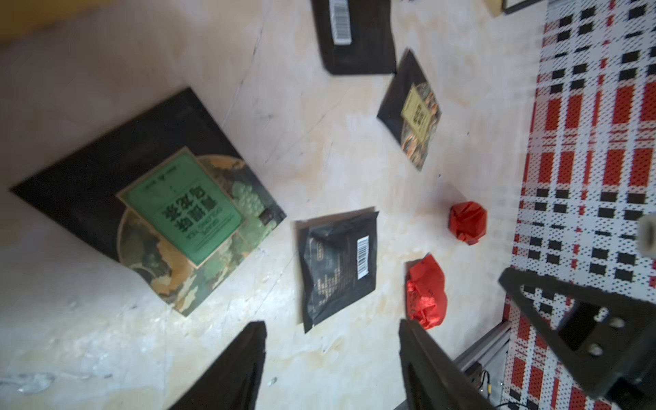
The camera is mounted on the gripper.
lens-to-green-label sachet near <166, 216> distance (inches) = 4.8
the green-label sachet near <166, 216> lateral side relative to the gripper = left
the green-label sachet near <166, 216> above/below tool axis (wrist cam) (inches; positive means down) = -1.1
